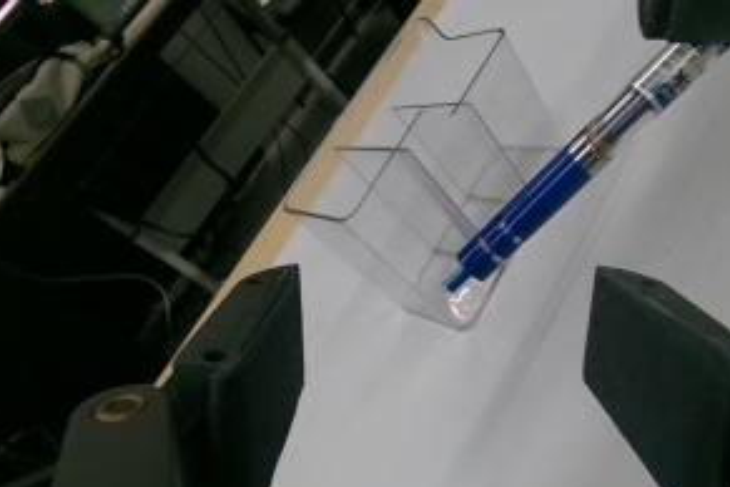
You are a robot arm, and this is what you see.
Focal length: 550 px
Question: Compare the depth of the blue pen and the organizer; which is closer to the camera? Use a full sentence.
Answer: Depth-wise, of the blue pen and the organizer, the nearer is the blue pen.

Question: Quick question, how long is the blue pen? Use a full sentence.
Answer: Taking its longest dimension, the blue pen measures about 3.5 inches.

